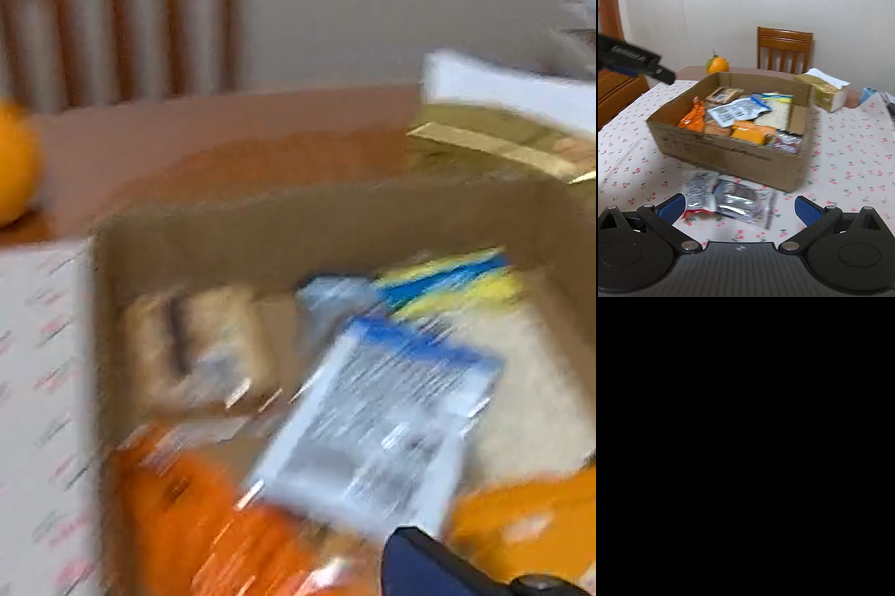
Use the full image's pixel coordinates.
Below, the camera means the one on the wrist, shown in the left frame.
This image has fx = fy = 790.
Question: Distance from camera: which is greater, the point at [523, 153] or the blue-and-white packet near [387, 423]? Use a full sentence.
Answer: As for the point at [523, 153] and the blue-and-white packet near [387, 423], the farther away is the point at [523, 153].

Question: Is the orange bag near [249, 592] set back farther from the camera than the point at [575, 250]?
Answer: nope

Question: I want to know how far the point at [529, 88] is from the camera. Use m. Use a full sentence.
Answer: Seen from the camera, the point at [529, 88] lies at a depth of 0.518 m.

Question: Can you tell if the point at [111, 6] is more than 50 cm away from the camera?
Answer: yep

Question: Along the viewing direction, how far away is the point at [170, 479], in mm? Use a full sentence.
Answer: The z-distance from the camera to the point at [170, 479] is 280 mm.

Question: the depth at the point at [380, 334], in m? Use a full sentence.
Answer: In camera coordinates, the point at [380, 334] has a depth of 0.357 m.

